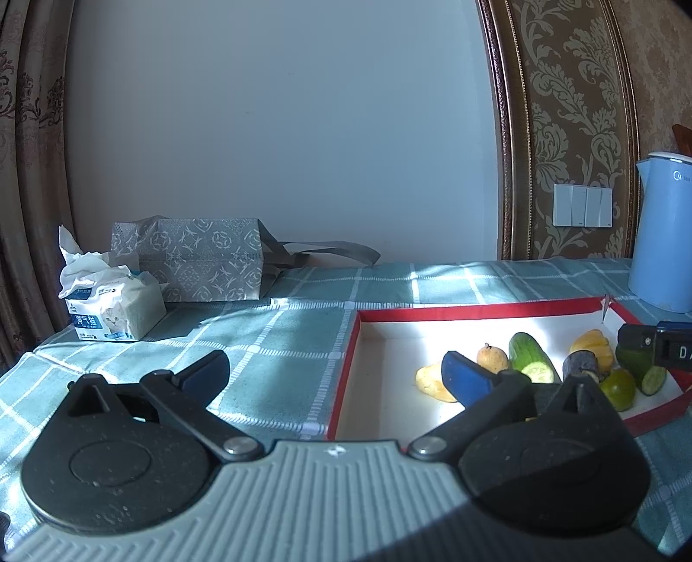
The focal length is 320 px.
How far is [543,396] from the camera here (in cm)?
7.4

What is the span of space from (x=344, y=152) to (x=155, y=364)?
54.9 cm

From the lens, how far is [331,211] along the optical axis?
0.707 m

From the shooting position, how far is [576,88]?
18.00 inches

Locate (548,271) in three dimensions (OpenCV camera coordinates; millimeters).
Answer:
(370, -5, 475)

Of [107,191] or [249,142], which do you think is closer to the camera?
[249,142]

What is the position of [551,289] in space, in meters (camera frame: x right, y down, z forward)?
(0.323, 0.022, 0.405)

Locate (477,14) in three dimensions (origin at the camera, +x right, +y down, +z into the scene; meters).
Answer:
(0.315, -0.579, 0.489)

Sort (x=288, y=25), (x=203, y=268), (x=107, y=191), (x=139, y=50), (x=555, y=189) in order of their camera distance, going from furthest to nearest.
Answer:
(x=107, y=191)
(x=139, y=50)
(x=288, y=25)
(x=555, y=189)
(x=203, y=268)

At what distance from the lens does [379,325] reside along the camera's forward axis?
13.38 inches

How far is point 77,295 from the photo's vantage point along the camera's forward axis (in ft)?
1.157

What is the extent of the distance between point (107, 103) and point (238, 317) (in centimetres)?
85.7

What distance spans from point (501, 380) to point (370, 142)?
637mm

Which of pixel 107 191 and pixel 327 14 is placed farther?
pixel 107 191

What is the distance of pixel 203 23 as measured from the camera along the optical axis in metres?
0.594

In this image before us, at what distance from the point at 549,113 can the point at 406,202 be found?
0.378m

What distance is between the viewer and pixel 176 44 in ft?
2.038

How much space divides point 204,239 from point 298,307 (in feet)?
0.571

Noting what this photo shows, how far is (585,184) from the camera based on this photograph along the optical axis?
0.521m

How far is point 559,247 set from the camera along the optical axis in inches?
22.66

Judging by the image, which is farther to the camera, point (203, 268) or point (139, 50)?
point (139, 50)

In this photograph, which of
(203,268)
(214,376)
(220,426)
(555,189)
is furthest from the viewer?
(555,189)

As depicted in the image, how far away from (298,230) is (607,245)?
0.741 metres
